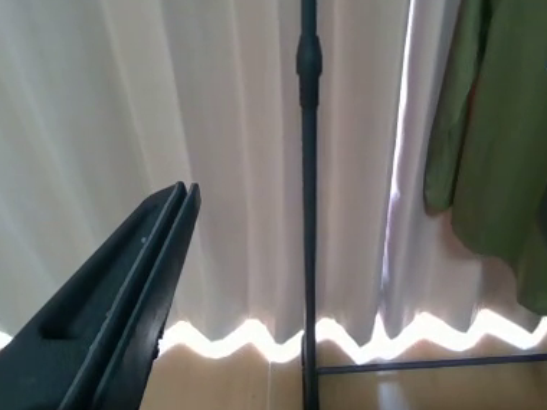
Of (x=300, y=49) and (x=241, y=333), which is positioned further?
(x=241, y=333)

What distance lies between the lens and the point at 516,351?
115.9 centimetres

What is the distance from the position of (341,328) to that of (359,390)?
0.169m

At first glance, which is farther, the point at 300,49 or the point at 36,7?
the point at 36,7

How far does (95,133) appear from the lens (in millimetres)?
926

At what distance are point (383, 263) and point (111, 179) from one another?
610 millimetres

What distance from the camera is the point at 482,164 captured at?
81.2cm

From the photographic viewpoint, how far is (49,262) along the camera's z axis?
1.142m

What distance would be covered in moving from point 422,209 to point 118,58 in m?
0.646

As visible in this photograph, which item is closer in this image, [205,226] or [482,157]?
[482,157]

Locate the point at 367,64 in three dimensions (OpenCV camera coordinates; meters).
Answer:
(0.162, -0.244, 0.807)

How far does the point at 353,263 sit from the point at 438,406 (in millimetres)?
401

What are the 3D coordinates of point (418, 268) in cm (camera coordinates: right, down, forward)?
(34.3, 15.0, 109.5)

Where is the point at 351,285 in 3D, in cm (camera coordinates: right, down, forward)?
(19.0, 19.5, 113.3)

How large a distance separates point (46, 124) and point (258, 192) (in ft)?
1.309

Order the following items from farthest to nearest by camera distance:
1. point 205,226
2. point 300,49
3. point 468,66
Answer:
point 205,226
point 468,66
point 300,49

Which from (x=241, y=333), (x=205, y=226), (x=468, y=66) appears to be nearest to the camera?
(x=468, y=66)

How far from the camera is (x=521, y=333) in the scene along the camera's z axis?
1.180m

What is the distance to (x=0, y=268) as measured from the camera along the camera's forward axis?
116.9 cm

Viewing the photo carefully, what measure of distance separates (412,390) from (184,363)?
0.583 m

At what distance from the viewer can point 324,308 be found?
4.049 feet

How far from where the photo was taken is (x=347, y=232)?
1050 millimetres

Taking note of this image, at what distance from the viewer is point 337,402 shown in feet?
3.667
